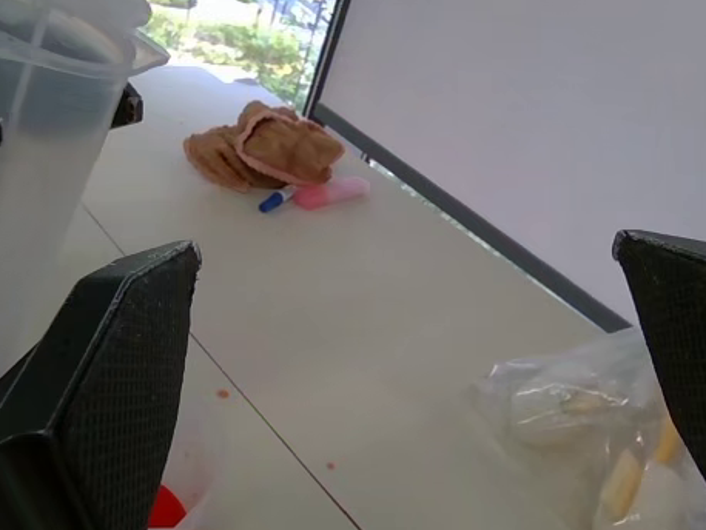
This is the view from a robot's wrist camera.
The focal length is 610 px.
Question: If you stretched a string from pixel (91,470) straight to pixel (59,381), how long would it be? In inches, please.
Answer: 0.4 inches

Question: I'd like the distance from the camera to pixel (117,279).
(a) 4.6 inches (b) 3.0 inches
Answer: (b)

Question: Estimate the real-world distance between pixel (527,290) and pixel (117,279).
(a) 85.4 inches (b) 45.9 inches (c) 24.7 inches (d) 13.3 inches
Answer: (c)

